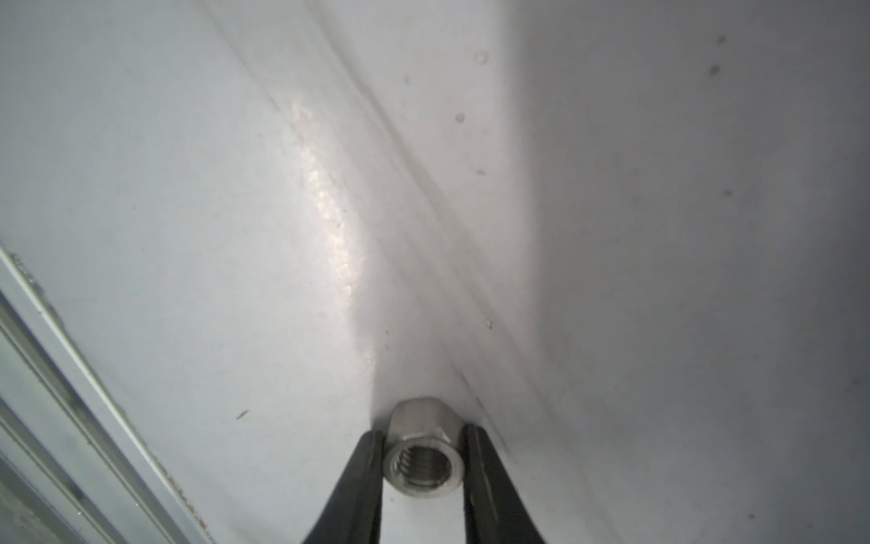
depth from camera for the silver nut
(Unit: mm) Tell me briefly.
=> The camera is 90 millimetres from the silver nut.
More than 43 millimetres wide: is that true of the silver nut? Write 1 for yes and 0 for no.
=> 0
